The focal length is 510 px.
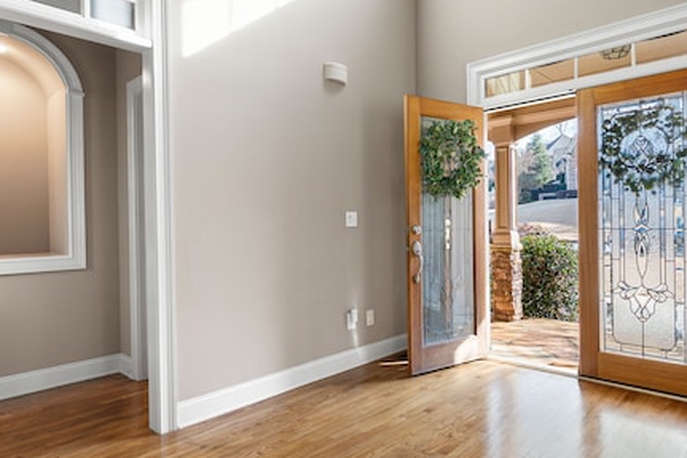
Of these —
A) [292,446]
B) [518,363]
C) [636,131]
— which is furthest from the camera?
[518,363]

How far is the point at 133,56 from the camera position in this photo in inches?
168

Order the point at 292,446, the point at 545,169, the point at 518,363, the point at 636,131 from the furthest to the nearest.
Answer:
the point at 545,169, the point at 518,363, the point at 636,131, the point at 292,446

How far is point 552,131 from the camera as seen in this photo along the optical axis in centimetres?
758

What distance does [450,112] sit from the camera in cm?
414

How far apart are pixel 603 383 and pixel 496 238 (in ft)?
9.83

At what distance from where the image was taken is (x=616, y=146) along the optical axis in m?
3.51

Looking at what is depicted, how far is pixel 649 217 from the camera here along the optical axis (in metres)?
3.36

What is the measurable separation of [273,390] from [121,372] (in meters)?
1.57

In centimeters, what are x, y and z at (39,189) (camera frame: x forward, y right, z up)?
(458, -261, 35)

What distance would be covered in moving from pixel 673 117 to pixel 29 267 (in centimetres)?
472

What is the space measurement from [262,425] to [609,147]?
3.01 m

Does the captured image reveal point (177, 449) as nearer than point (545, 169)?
Yes

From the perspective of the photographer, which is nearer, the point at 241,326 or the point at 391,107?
the point at 241,326

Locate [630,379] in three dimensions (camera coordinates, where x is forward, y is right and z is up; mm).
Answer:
(3478, 2028, -1057)

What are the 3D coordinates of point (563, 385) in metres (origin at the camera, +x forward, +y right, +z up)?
(3.59, 1.59, -1.13)

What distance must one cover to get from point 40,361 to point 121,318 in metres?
0.65

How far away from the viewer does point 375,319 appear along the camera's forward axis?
446 cm

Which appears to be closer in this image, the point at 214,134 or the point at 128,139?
the point at 214,134

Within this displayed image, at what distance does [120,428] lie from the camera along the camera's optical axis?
126 inches

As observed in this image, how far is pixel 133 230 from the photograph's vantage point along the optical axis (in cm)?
417

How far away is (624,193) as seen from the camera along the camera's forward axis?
3482 mm

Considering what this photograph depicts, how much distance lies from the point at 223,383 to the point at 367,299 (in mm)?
1456
